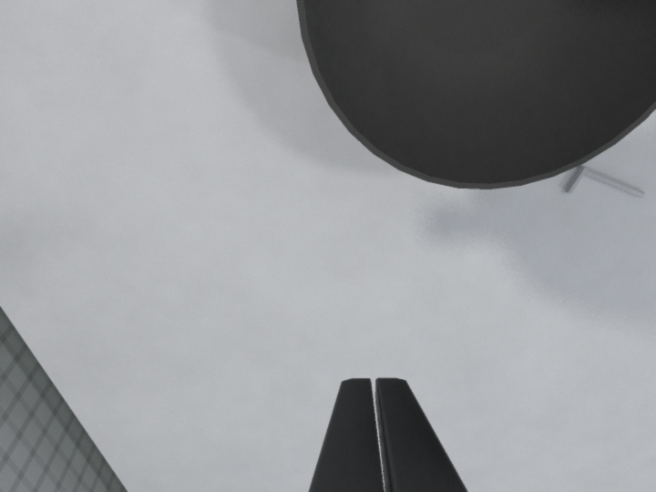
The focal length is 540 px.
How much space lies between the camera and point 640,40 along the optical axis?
9.86 inches

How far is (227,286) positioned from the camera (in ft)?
1.169

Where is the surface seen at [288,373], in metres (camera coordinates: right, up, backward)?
(-0.029, -0.094, -0.396)

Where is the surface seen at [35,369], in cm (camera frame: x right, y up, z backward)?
(-23.8, -10.0, -43.6)

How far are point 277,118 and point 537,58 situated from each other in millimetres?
141

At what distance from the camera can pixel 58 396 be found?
0.457 m

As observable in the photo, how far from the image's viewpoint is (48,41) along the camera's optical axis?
0.278 metres

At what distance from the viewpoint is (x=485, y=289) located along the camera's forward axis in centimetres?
36.2

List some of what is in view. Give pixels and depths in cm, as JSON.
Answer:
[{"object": "hex key", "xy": [602, 179], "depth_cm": 31.9}]

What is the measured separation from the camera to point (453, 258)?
34.9 centimetres

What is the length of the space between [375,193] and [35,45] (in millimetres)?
200

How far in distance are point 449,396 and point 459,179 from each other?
215mm

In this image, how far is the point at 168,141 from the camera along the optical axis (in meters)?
0.306

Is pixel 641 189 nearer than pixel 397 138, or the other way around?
pixel 397 138

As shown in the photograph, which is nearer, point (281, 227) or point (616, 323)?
point (281, 227)

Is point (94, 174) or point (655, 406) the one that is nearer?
point (94, 174)

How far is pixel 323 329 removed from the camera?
0.376 meters

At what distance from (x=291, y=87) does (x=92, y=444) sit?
0.383 metres
